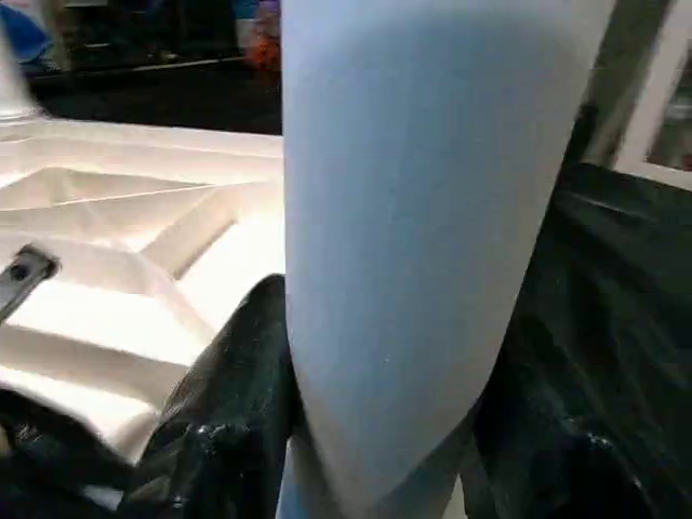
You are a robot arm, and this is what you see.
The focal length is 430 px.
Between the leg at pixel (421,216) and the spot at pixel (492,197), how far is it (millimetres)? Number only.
9
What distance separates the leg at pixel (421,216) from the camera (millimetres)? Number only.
50
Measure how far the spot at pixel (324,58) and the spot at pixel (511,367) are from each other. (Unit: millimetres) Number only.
53
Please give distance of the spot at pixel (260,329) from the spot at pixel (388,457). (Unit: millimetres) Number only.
30
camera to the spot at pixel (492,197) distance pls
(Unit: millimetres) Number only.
50
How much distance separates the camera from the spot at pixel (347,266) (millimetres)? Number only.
55
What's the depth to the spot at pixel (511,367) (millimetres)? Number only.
68
